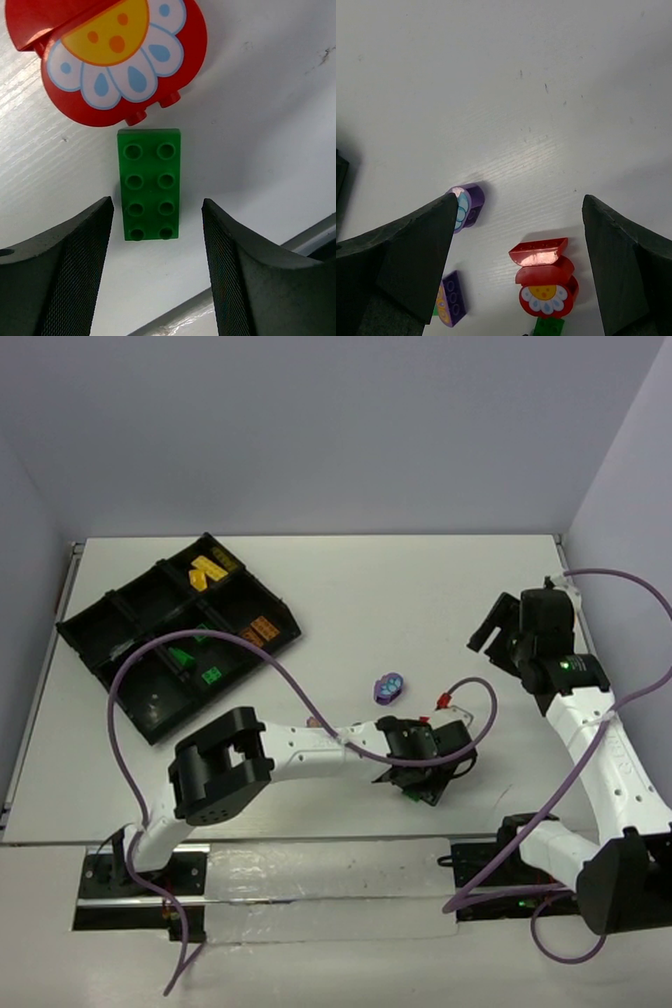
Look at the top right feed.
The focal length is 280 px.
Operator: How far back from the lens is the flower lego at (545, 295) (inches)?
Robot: 11.7in
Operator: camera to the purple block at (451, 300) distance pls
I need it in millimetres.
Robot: 369mm
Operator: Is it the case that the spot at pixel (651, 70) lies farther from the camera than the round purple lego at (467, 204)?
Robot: No
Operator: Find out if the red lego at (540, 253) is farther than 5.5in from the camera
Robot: Yes
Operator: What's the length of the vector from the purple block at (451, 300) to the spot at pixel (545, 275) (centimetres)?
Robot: 14.8cm
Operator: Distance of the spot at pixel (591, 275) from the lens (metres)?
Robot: 0.305m
